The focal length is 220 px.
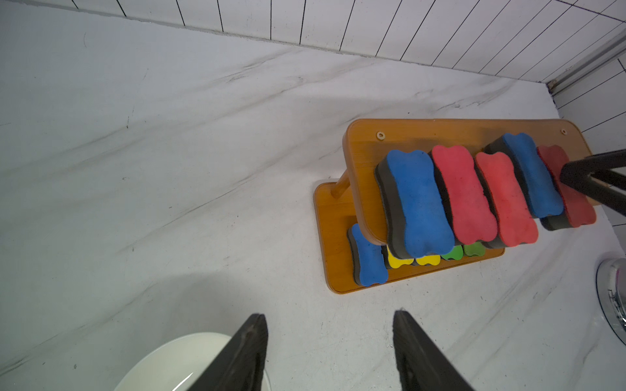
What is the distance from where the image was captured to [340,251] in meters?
0.281

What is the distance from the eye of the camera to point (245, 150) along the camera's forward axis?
0.979 ft

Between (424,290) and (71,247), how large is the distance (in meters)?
0.409

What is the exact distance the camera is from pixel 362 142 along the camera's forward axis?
172mm

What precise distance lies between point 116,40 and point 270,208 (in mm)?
303

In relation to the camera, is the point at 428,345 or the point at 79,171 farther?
the point at 79,171

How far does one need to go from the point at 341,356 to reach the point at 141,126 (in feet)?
1.167

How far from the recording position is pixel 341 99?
36.7cm

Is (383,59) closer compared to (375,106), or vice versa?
(375,106)

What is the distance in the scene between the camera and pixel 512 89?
498mm

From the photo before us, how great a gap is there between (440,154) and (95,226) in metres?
0.341

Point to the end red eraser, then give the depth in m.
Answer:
(576, 209), 0.176 m

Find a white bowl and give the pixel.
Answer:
[169, 366]

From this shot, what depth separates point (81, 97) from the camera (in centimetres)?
26.6

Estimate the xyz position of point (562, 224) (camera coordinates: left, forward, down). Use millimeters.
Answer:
(-195, 179, 21)

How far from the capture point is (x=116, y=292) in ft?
0.723

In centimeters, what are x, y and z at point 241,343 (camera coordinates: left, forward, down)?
(2.8, 7.3, 4.6)

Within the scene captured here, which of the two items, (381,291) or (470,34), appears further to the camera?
(470,34)

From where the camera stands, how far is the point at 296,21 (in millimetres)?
347
